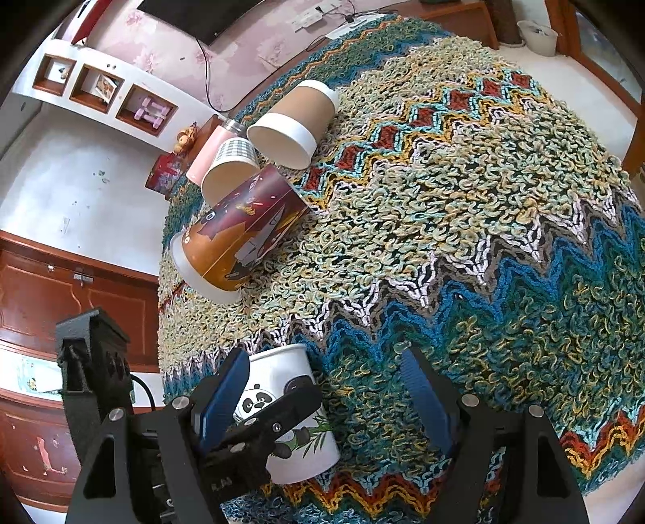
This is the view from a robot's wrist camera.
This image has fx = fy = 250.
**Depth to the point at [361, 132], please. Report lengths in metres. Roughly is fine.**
0.21 m.

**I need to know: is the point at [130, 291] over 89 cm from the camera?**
Yes.

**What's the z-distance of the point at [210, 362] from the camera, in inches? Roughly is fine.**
11 in.

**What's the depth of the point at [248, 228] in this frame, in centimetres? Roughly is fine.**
19 cm.

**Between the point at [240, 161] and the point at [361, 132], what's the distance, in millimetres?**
124 mm.

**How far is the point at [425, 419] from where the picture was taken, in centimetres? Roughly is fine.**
8 cm.

